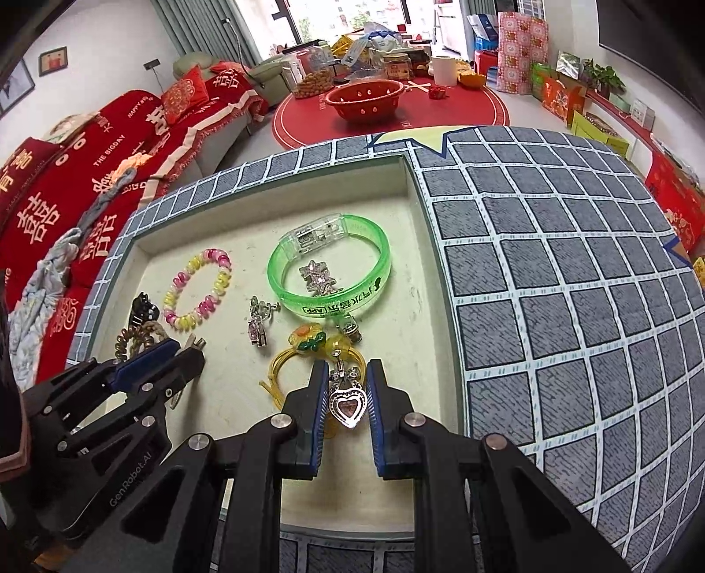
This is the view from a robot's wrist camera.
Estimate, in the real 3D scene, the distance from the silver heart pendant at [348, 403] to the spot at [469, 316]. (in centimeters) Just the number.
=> 7.9
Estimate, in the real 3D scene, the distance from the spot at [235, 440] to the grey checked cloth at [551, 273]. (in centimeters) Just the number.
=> 18.4
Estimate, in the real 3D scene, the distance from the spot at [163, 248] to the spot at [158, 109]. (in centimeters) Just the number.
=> 208.0
